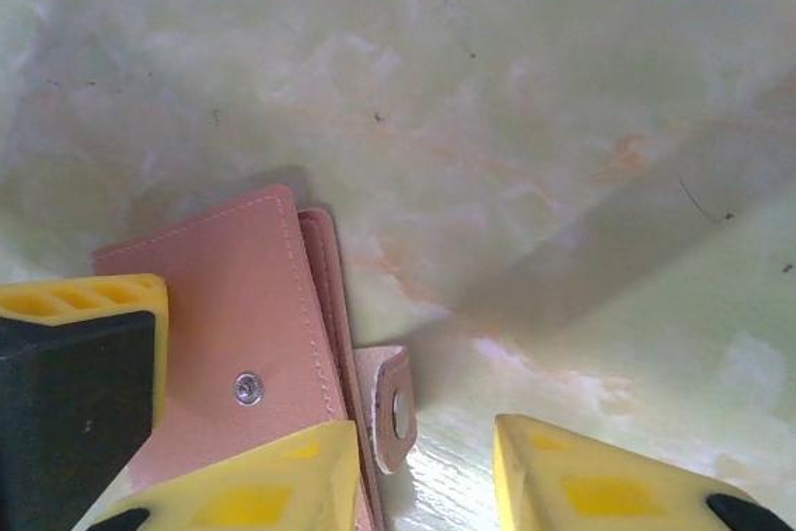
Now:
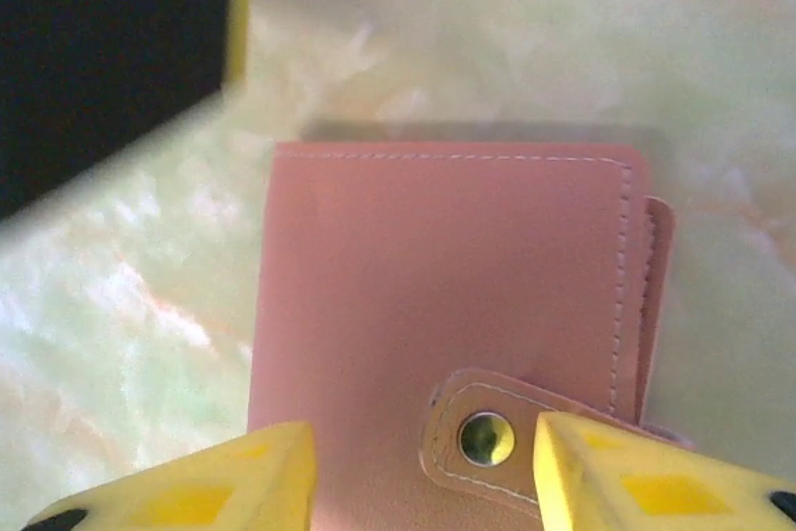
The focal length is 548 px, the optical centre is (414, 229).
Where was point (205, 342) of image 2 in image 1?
hidden
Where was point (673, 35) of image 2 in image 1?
[330, 152]
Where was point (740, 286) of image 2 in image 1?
[384, 310]
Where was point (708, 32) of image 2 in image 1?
[349, 149]
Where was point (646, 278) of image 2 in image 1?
[326, 311]
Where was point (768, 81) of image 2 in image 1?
[384, 179]
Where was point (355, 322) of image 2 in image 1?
hidden
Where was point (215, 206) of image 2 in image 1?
hidden
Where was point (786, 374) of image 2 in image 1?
[414, 363]
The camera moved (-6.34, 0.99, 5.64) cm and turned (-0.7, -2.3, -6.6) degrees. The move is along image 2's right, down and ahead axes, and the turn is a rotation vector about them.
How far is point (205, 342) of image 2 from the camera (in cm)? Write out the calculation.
Same point in image 1: hidden, so can't triangulate
Depth ~ 13.4 cm
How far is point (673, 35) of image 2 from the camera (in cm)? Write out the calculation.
Same point in image 1: (330, 152)
Lens distortion: small
With the camera's turn undone = (330, 152) rotated by (0.7, 2.3, 6.6) degrees = (362, 138)
Shift in x = 362 - 673 = -311 px
Pixels from centre = 362 - 414 = -52 px
Depth = (focal length * move right - pixels from centre * move ahead) / shift = (548 * (-6.34) - (-52) * 5.64) / (-311) = (-3474.32 - (-293.28)) / (-311) = -3181.04 / (-311) = 10.2 cm
